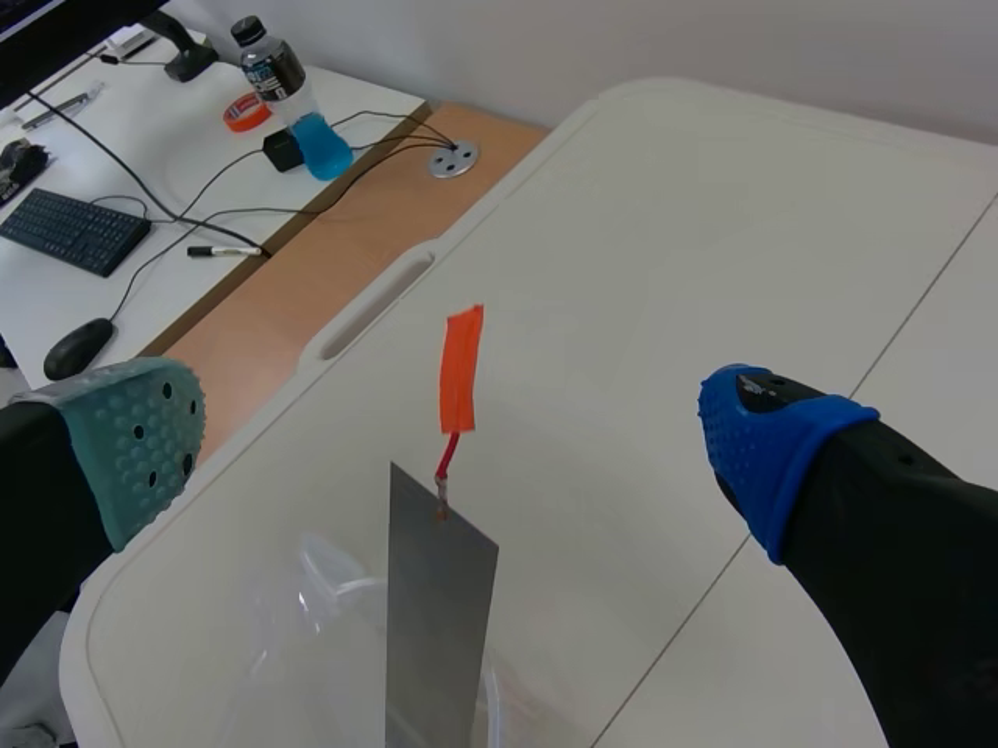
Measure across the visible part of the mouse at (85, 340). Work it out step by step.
Actual size ≈ 10.6 cm
Edge pixels: (49, 377), (107, 319)
Apparent size = √((107 − 49)² + (377 − 319)²) = 82 px
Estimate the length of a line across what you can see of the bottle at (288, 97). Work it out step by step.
Actual size ≈ 6.3 cm
Edge pixels: (271, 109), (309, 84)
Apparent size = √((309 − 271)² + (109 − 84)²) = 45 px
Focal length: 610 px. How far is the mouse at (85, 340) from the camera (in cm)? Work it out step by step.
Depth = focal length × actual size ÷ apparent size = 610 × 10.6 ÷ 82 = 78.9 cm
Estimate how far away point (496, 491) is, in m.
0.311
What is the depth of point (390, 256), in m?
0.786
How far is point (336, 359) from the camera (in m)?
0.390
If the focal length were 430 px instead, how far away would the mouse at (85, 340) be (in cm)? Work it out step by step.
Depth = focal length × actual size ÷ apparent size = 430 × 10.6 ÷ 82 = 55.6 cm
